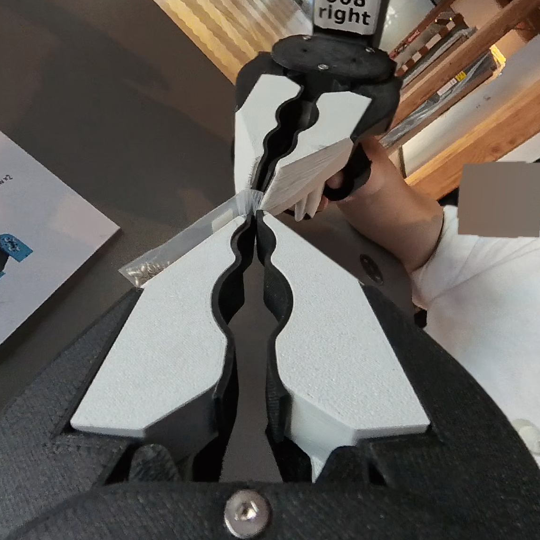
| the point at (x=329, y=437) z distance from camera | 68 mm. |
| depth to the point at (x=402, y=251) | 422 mm. |
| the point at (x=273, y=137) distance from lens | 176 mm. |
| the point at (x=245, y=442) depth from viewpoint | 171 mm. |
